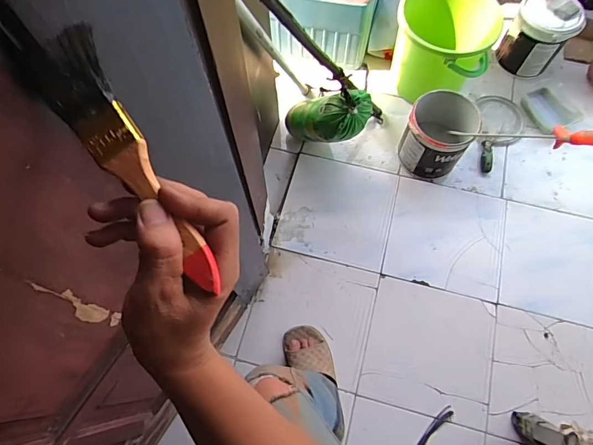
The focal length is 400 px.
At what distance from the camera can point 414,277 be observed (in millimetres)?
1021

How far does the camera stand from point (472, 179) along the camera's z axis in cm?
118.2

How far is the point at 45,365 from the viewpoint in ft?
1.20

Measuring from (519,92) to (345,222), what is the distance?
0.79m

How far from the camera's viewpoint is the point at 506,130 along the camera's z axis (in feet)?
4.09

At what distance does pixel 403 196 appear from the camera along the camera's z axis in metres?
1.11

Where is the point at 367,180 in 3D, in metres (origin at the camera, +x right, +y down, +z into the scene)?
(0.201, -0.120, 1.126)

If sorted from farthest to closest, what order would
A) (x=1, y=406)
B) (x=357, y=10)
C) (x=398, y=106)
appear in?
(x=398, y=106) → (x=357, y=10) → (x=1, y=406)

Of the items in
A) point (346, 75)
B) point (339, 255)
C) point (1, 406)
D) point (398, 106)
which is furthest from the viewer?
point (398, 106)

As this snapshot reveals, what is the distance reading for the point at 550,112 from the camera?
4.145 feet

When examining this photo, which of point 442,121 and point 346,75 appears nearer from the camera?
point 346,75

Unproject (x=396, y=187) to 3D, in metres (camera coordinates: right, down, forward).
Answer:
(0.284, -0.100, 1.125)

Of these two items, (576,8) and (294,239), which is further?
(576,8)

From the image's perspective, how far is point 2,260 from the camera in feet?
0.87

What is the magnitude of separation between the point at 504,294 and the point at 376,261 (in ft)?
2.61

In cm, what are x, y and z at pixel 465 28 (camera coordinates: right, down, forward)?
(51.1, -58.6, 120.0)

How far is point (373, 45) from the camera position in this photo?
4.475ft

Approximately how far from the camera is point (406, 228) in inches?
41.56

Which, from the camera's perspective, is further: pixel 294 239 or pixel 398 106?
pixel 398 106

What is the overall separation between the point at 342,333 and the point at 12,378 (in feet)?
2.44

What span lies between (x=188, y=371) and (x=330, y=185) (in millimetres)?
910

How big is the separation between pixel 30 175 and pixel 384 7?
53.31 inches

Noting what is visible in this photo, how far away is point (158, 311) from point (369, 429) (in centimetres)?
83.6
